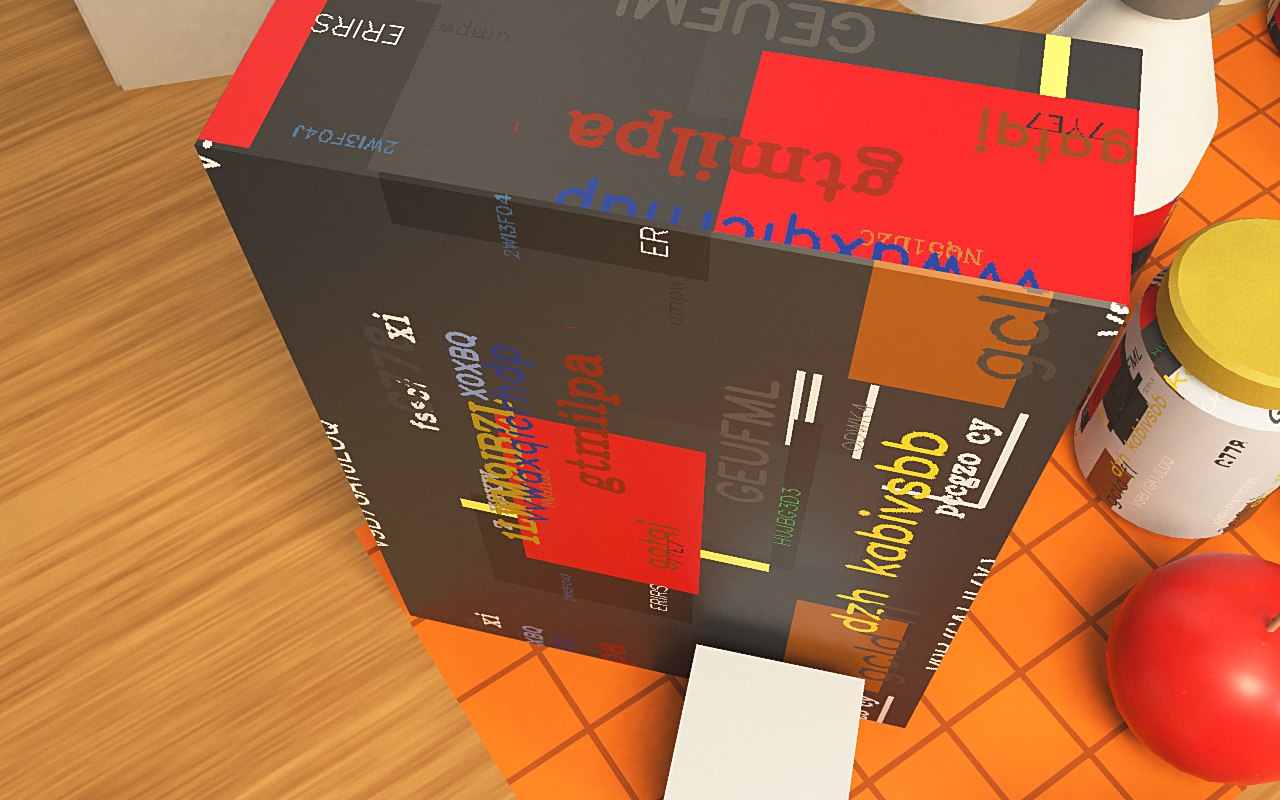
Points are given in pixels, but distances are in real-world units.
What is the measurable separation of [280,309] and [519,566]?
0.120 meters

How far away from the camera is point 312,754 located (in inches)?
15.75

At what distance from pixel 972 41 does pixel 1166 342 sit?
0.170 meters

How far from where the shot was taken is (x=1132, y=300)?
0.484 m

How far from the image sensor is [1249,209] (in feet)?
1.661

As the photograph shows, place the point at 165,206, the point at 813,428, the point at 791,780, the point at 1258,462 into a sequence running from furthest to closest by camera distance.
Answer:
the point at 165,206, the point at 1258,462, the point at 791,780, the point at 813,428

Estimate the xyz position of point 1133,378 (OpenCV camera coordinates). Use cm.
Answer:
(15.1, -0.7, 39.1)

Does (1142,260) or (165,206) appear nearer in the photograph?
(1142,260)

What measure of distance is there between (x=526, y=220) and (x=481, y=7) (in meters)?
0.050

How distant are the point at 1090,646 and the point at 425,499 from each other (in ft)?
0.732

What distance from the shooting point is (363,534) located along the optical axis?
1.440 feet

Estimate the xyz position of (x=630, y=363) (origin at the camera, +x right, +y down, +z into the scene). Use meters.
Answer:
(-0.002, -0.007, 0.256)

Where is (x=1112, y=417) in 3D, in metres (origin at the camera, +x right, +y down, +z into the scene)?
(0.152, 0.006, 0.410)

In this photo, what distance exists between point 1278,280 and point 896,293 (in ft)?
0.678

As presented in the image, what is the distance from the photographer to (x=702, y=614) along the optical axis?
1.182 feet

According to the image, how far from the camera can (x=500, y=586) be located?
1.246ft

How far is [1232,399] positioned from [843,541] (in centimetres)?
14.2

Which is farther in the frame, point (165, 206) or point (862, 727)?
point (165, 206)

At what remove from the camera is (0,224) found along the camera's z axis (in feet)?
1.685

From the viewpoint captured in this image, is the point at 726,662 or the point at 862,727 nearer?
the point at 726,662

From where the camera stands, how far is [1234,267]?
370 millimetres

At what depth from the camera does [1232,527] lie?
425 mm

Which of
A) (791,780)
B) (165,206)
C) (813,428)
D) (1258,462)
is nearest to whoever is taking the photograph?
(813,428)
